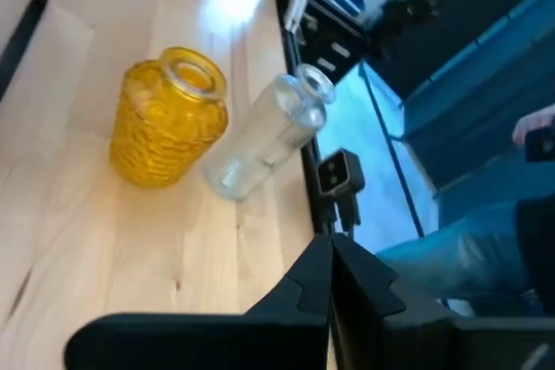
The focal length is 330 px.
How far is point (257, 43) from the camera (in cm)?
47.9
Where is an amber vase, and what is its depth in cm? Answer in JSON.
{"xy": [172, 116], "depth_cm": 21.5}
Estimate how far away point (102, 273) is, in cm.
21.4
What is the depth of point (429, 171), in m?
2.660
